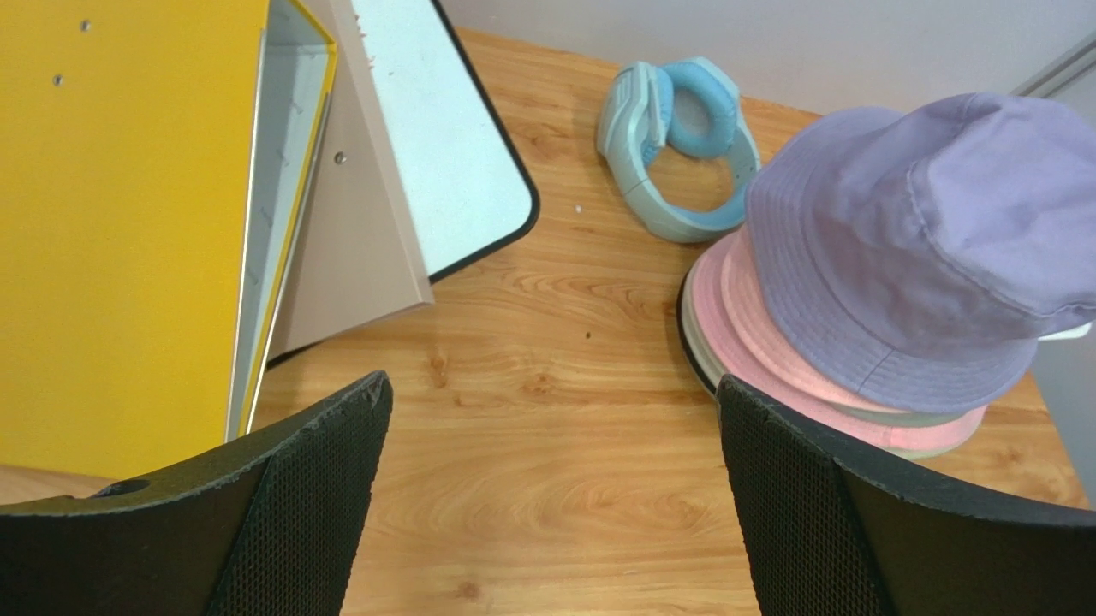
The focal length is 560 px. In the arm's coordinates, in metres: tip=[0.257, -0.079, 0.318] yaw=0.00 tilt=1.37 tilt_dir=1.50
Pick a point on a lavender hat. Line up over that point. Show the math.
Lavender hat: at (922, 210)
Going straight down, the gripper lands at: (418, 520)
Error right in the picture ≈ 0.235 m
Error up in the picture ≈ 0.149 m
Picture right, in the arm's axes = (cos(yaw), sin(yaw)) = (cos(0.00), sin(0.00)) = (1.000, 0.000)
Picture up, in the arm's axes = (-sin(yaw), cos(yaw)) = (0.000, 1.000)
Move = error right × picture right + error up × picture up = 0.235 × (1.000, 0.000) + 0.149 × (0.000, 1.000) = (0.235, 0.149) m
Target = tip + move = (0.257, -0.079) + (0.235, 0.149) = (0.492, 0.070) m
Distance to move = √(0.235² + 0.149²) = 0.278 m
Lined up before the move (within 0.02 m)? 0.278 ≥ 0.02, so no
